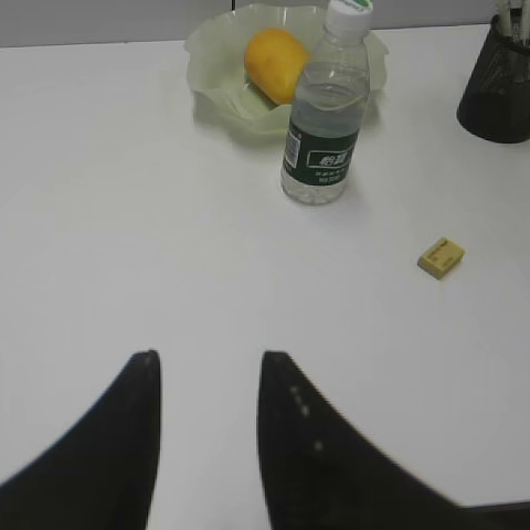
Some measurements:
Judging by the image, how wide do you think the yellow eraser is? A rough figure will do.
Roughly 2 cm
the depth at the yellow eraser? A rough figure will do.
Roughly 44 cm
